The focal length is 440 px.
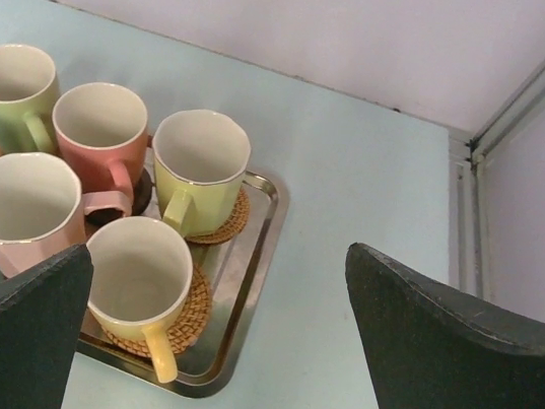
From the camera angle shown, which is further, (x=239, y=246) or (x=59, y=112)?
(x=239, y=246)

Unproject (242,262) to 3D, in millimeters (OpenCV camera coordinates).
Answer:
(-32, 59, 447)

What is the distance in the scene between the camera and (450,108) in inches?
25.31

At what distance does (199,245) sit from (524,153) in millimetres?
424

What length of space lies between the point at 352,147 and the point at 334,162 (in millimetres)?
41

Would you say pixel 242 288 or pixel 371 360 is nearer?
pixel 371 360

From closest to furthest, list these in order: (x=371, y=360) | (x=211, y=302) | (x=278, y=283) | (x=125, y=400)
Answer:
1. (x=371, y=360)
2. (x=125, y=400)
3. (x=211, y=302)
4. (x=278, y=283)

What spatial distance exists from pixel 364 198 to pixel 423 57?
8.36 inches

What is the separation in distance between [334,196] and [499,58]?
0.906 feet

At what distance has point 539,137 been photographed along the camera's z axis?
565 millimetres

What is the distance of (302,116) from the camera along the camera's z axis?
0.591m

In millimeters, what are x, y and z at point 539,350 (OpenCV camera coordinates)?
(38, 21, 67)

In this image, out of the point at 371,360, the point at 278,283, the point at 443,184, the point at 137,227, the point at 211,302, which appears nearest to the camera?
the point at 371,360

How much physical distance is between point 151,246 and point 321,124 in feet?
1.090

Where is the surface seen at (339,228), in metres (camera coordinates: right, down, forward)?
(0.073, 0.027, 0.501)

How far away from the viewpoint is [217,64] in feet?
2.007

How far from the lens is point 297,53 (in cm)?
61.9

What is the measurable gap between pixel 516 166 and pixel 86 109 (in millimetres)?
519

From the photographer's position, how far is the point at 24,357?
0.306 feet

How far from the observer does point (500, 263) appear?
1.806ft

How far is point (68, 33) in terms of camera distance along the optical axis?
1.898 feet

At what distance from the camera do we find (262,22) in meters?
0.593

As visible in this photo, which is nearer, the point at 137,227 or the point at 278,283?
the point at 137,227
